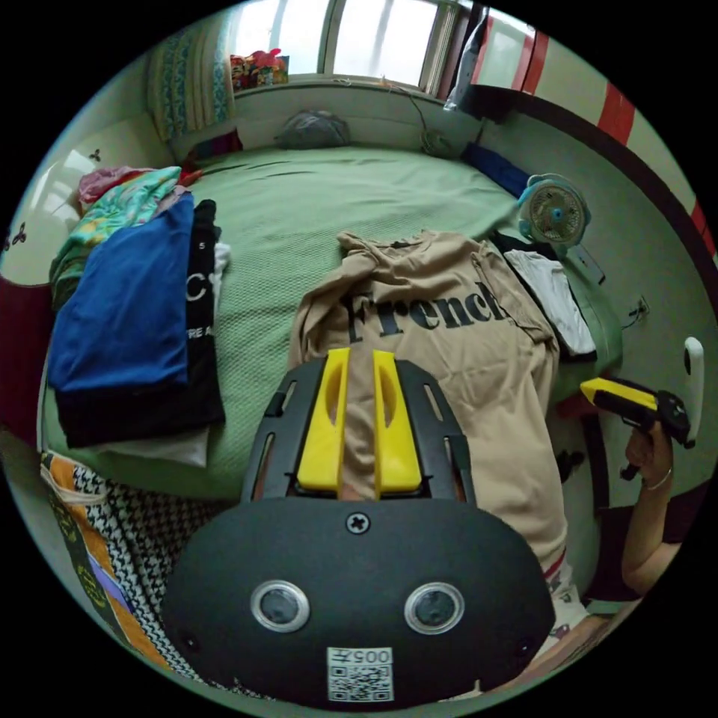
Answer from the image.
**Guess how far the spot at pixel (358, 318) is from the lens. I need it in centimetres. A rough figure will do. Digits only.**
31

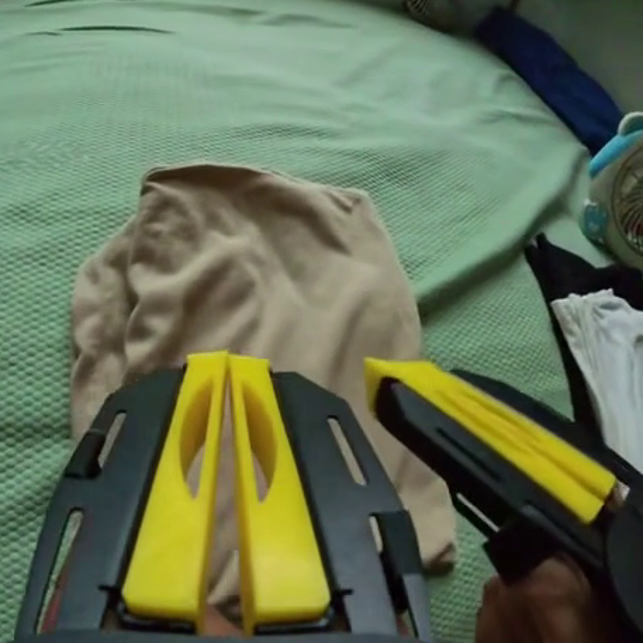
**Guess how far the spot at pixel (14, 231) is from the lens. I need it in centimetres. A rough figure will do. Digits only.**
26

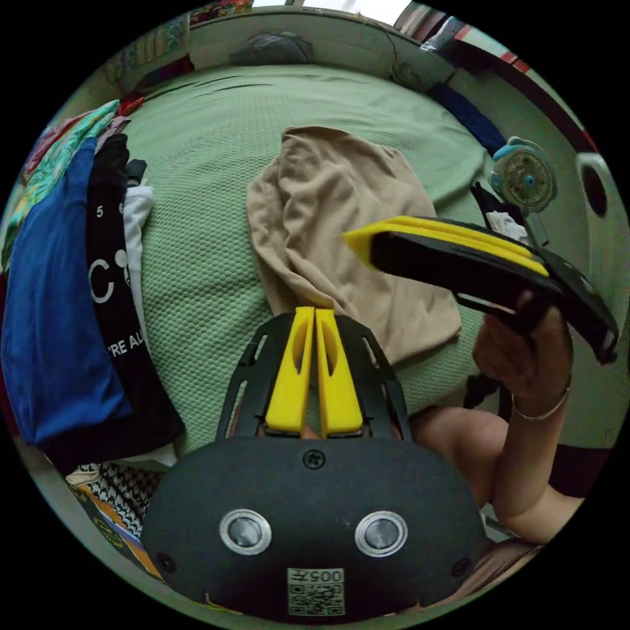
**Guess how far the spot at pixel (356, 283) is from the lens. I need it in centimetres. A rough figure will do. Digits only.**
20

